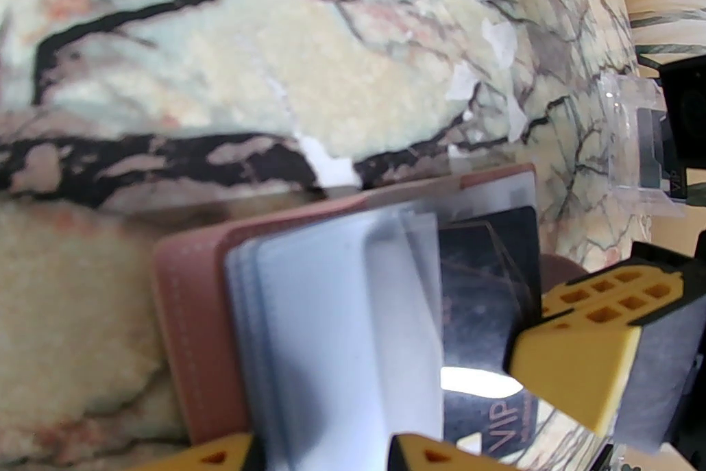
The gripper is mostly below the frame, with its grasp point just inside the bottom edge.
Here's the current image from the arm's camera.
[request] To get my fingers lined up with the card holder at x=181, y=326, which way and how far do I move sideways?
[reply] Left: 23 mm
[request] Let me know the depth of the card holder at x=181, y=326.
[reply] Roughly 87 mm
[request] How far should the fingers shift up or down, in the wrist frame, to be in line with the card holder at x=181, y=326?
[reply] Up: 26 mm
